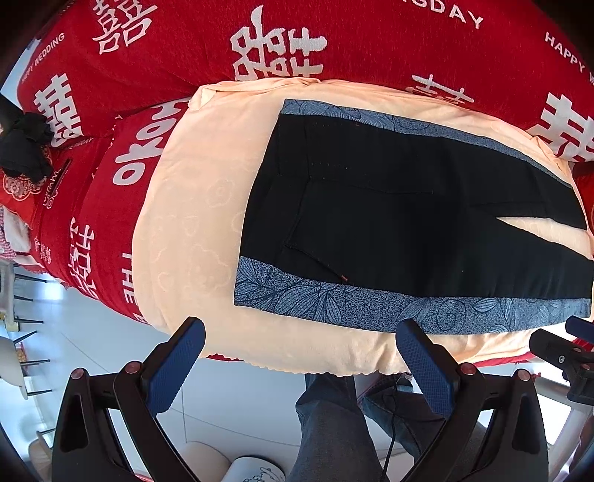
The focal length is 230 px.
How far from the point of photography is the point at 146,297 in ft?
0.83

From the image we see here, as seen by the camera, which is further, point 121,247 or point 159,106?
point 159,106

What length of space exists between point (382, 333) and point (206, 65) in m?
0.49

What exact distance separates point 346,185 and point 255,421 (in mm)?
865

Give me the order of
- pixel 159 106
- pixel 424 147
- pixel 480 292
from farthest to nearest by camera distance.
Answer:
pixel 159 106
pixel 424 147
pixel 480 292

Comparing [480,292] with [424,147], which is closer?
[480,292]

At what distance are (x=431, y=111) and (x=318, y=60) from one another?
217 millimetres

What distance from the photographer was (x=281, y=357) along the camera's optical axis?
0.801 feet

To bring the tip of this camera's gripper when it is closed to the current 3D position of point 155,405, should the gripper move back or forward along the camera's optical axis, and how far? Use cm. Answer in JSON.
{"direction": "back", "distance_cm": 7.2}

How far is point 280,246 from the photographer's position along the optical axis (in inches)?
9.14

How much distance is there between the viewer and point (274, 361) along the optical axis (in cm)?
24.8

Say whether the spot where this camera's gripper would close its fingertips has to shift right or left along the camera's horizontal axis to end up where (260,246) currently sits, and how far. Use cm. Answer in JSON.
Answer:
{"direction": "left", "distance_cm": 3.7}

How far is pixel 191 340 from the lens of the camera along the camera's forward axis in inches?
3.71

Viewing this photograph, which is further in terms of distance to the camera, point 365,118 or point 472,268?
point 365,118

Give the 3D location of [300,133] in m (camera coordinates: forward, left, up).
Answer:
(0.283, -0.005, 0.157)

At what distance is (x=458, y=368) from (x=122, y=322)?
1.14m

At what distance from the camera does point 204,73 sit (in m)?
0.31

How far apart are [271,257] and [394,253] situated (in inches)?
4.99

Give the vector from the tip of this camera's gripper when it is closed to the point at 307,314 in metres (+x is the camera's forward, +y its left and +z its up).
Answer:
(0.090, -0.010, -0.028)

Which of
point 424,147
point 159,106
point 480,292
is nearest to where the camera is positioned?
point 480,292

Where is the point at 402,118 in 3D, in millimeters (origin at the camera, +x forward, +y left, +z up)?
(301, -169, 212)

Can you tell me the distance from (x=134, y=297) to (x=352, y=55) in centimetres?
48.2

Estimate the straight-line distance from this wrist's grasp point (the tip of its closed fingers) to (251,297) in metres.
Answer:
0.10

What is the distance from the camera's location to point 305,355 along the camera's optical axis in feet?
0.79

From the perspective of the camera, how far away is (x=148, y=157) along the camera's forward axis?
12.86 inches

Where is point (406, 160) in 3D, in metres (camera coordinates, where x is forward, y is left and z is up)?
(0.270, -0.147, 0.121)

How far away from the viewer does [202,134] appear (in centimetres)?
31.1
